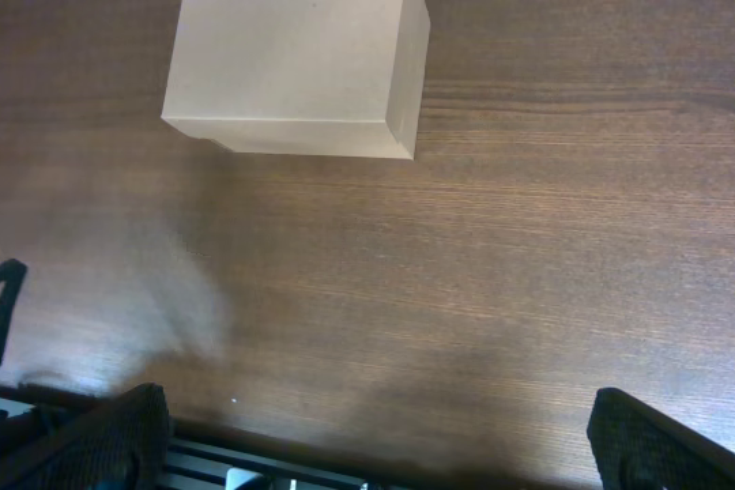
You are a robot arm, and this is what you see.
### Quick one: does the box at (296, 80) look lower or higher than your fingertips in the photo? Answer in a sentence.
The box at (296, 80) is higher in the photo.

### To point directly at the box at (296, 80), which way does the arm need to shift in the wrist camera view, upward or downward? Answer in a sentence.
To face the box head-on, the arm should shift in its camera frame up.

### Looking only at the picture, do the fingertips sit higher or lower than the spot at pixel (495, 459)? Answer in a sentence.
The fingertips are higher in the picture.

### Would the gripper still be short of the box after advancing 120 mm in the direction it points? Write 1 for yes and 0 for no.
1

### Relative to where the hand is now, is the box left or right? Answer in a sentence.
The lateral correction needed for the box is to the left.

